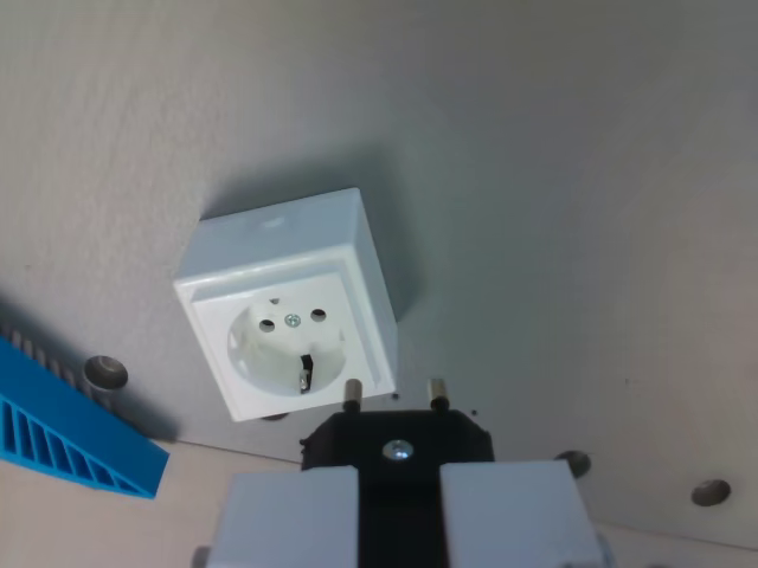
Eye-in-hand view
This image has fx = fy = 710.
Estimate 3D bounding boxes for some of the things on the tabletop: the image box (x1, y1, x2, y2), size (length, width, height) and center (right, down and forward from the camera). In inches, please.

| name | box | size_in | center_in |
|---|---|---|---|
| white power socket | [174, 188, 398, 421] | [2.4, 2.3, 2.0] | [-1.1, 0.2, 10.0] |

